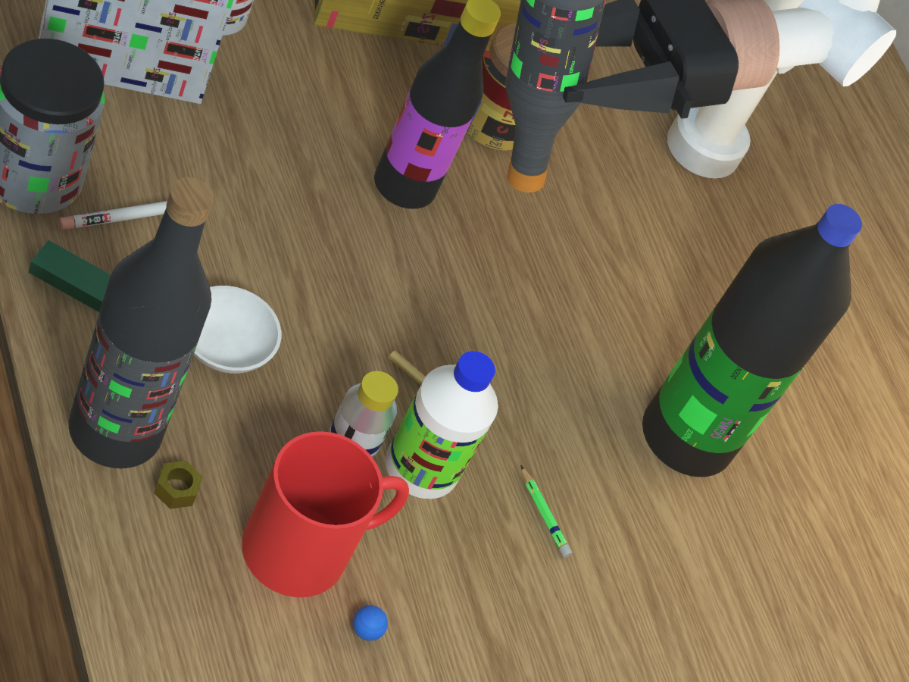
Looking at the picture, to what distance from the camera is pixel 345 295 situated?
5.984ft

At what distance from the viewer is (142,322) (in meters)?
1.506

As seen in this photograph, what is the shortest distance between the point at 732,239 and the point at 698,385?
29.8 cm

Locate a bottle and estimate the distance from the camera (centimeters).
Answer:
(444, 426), 164.6 centimeters

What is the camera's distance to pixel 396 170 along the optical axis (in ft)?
6.146

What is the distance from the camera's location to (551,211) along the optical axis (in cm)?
195.7

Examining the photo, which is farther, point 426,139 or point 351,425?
point 426,139

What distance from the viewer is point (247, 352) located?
68.99 inches

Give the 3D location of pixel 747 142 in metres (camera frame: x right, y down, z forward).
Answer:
(0.285, -0.193, 2.040)

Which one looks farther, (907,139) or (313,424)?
(907,139)

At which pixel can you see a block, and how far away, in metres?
[70, 274], 1.730 metres

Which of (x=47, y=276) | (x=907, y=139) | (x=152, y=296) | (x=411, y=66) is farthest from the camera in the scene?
(x=907, y=139)

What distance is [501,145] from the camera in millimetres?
1969

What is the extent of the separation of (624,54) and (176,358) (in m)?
0.742

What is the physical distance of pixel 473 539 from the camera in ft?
5.637

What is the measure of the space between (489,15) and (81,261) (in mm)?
396

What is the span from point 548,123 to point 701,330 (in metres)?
0.270

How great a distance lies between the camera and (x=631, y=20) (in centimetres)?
159.8

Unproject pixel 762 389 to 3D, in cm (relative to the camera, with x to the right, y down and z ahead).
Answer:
(25.3, 3.9, 172.0)
